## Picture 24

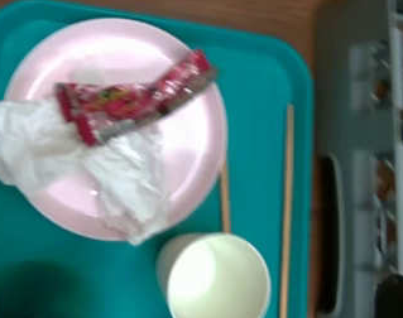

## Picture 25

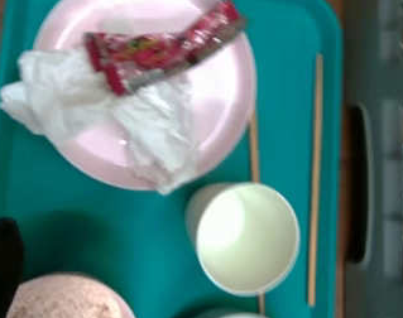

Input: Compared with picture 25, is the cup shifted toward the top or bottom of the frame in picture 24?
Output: bottom
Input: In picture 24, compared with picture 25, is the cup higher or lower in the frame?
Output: lower
